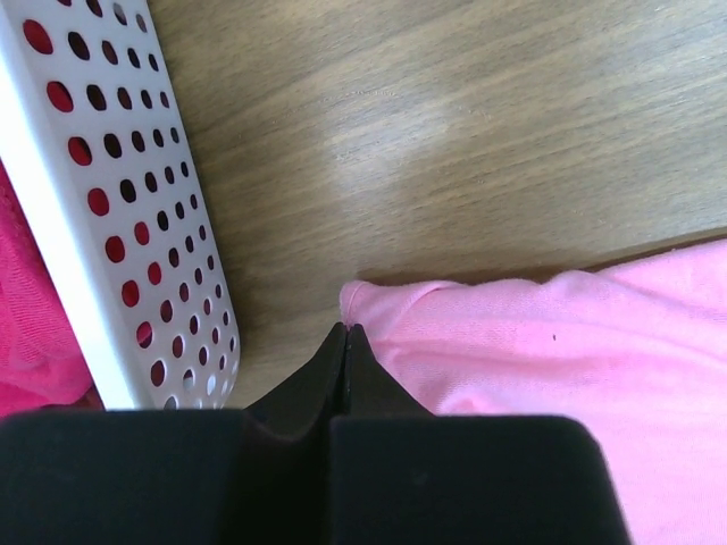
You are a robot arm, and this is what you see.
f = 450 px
For this image, determine the depth of the surface at 26,426.
A) 0.022 metres B) 0.034 metres
=> B)
For this image, determine the depth of the surface at 174,299.
A) 0.063 metres B) 0.131 metres
=> B)
For this image, determine the depth of the surface at 40,263.
A) 0.041 metres B) 0.088 metres
=> B)
For this image, determine the depth of the surface at 452,33.
A) 0.260 metres B) 0.504 metres C) 0.069 metres D) 0.134 metres
=> D)
